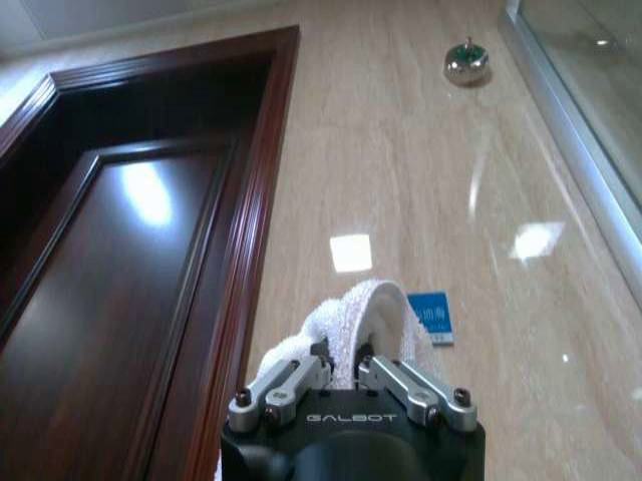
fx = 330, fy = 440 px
Between the blue sign seen at (433,319) and the small chrome fitting seen at (466,61), which is nearer the lens? Format: JSON
=> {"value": "blue sign"}
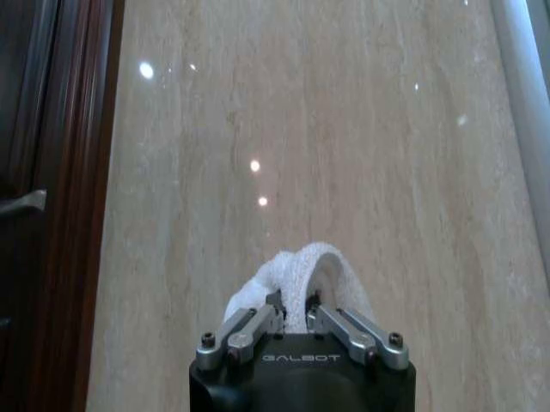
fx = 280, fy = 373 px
Between the towel seen at (323,273) and the surface at (287,156), which is nearer the lens? Format: JSON
=> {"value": "towel seen at (323,273)"}
